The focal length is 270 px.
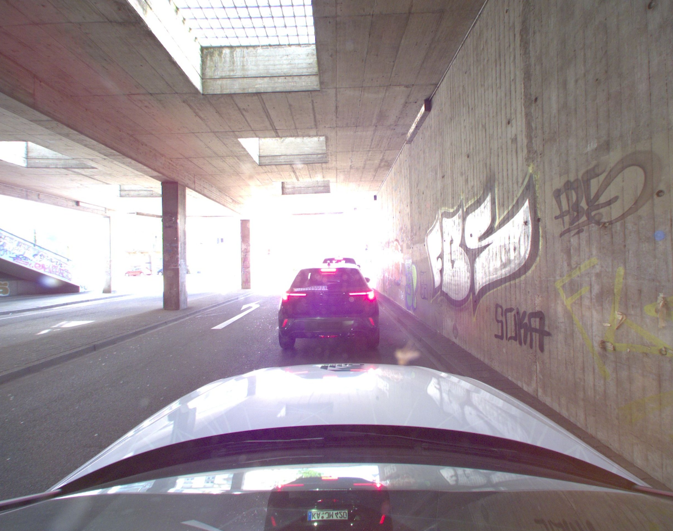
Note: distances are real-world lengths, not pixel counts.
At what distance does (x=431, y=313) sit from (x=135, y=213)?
1845 centimetres

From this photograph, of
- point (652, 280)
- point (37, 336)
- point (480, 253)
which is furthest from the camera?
point (37, 336)

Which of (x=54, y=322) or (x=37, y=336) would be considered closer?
(x=37, y=336)

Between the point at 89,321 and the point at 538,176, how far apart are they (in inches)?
414

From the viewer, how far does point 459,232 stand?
177 inches

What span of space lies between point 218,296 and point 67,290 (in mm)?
10757

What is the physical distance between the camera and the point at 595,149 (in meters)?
2.08

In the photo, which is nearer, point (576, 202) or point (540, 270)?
point (576, 202)

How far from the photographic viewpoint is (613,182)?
1956 mm

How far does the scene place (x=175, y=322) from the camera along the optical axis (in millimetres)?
7187

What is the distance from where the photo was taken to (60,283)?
1531 cm

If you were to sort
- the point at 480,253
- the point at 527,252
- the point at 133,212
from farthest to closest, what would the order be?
the point at 133,212 → the point at 480,253 → the point at 527,252

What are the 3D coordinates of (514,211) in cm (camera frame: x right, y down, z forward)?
(203, -61, 302)

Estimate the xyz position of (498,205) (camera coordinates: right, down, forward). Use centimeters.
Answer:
(205, -75, 336)

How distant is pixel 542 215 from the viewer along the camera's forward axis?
2.67m

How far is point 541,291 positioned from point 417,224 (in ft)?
14.0

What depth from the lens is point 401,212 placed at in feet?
27.3

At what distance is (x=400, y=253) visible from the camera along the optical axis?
8679 mm

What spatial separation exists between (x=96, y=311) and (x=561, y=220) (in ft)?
41.2

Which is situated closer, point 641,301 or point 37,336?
point 641,301

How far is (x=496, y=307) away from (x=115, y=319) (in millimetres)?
8885

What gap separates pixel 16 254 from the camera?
12.6m

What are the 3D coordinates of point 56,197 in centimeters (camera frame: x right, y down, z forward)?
(-1319, -316, 1277)
